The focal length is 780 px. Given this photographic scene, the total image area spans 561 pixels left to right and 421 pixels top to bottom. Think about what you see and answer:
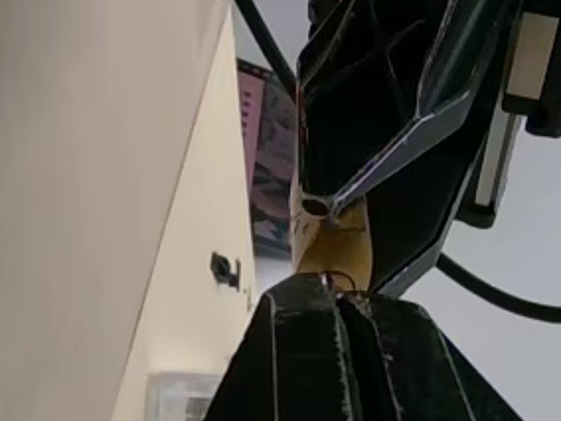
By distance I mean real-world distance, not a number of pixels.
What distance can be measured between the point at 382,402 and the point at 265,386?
0.011 m

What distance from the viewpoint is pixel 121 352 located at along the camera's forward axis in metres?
0.416

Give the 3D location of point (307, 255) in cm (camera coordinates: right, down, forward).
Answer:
(0.4, 0.6, 10.9)

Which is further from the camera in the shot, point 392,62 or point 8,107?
point 8,107

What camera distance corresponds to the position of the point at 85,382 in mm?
356

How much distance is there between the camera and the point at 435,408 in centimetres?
6.7

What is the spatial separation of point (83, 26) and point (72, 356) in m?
0.139

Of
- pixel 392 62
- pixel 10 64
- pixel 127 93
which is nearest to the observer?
pixel 392 62

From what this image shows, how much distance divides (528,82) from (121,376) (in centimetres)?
31.1

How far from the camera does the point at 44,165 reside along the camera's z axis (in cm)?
28.9

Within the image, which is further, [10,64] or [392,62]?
[10,64]

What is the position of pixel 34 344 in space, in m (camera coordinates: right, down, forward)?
(-0.093, 0.051, 0.292)

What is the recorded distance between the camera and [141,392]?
451 mm

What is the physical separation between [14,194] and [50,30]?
0.212 ft

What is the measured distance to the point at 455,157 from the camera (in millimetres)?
163

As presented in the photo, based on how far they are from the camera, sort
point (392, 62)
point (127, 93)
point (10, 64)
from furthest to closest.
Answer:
point (127, 93) > point (10, 64) > point (392, 62)

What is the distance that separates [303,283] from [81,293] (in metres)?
0.272

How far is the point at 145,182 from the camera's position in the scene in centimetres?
44.2

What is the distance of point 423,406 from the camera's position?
2.64 inches

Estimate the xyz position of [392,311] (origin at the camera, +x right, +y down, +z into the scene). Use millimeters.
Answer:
(12, 11, 82)

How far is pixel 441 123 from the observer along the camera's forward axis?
0.124m

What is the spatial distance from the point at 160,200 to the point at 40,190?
0.641 feet

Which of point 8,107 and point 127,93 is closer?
point 8,107
